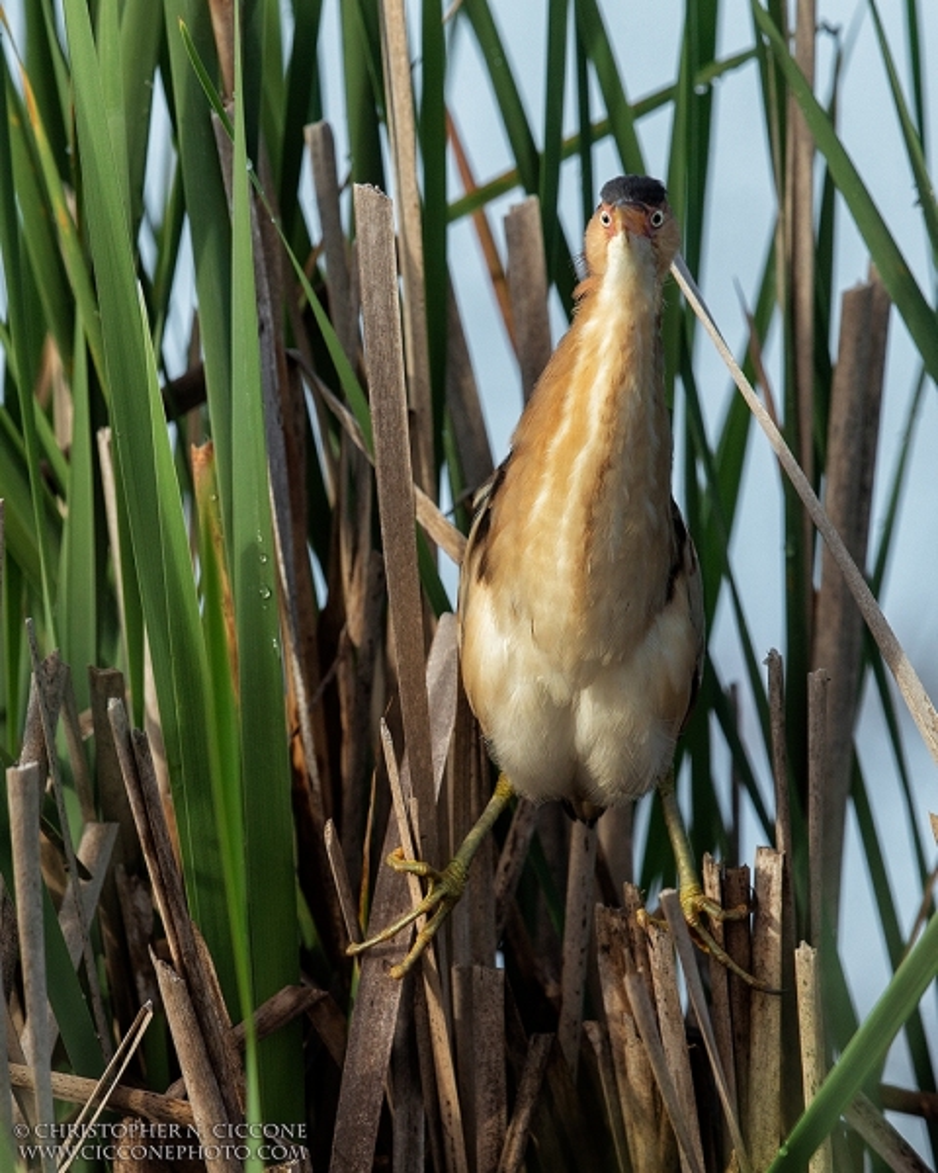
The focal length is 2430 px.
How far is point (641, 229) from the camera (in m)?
0.758
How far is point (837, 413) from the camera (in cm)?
89.1
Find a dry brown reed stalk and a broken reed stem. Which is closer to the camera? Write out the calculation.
Dry brown reed stalk: pixel (854, 536), depth ~ 90.4 cm
Broken reed stem: pixel (397, 483), depth ~ 73.0 cm
Compare the depths: 73.0 < 90.4
Closer to the camera: broken reed stem
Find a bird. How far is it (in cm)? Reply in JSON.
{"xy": [585, 573], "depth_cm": 80.6}
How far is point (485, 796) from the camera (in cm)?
88.9
